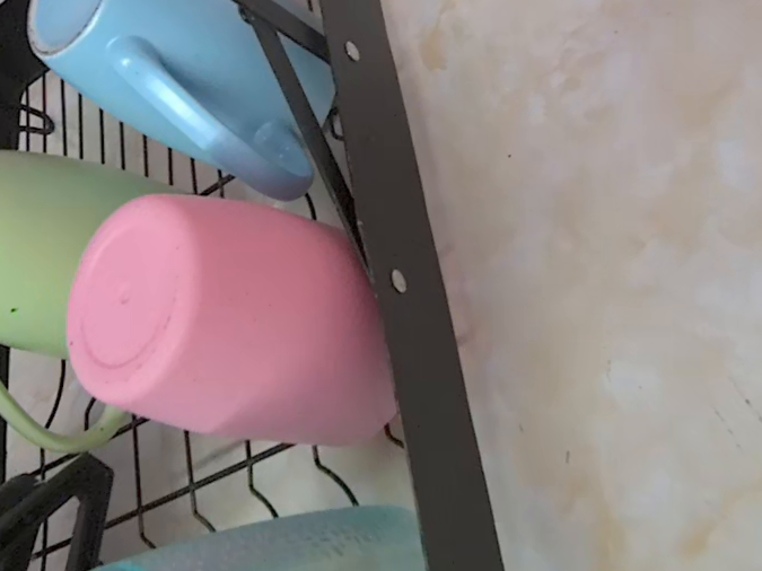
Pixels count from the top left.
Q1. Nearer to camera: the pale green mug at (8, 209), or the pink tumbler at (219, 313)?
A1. That's the pink tumbler.

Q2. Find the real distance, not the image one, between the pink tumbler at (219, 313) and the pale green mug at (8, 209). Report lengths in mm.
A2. Roughly 123 mm in a straight line.

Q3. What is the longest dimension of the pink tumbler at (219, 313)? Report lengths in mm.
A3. I'd guess 100 mm.

